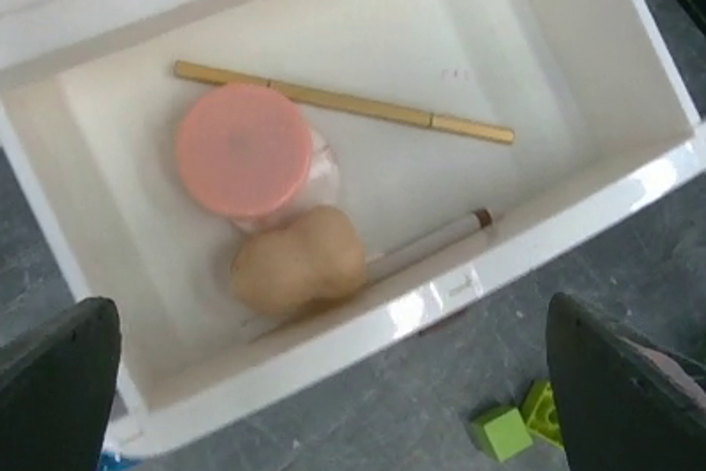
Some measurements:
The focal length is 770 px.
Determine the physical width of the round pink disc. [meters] 0.054 metres
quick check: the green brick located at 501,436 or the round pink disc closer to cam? the round pink disc
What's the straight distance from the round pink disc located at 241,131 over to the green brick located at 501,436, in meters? 0.275 metres
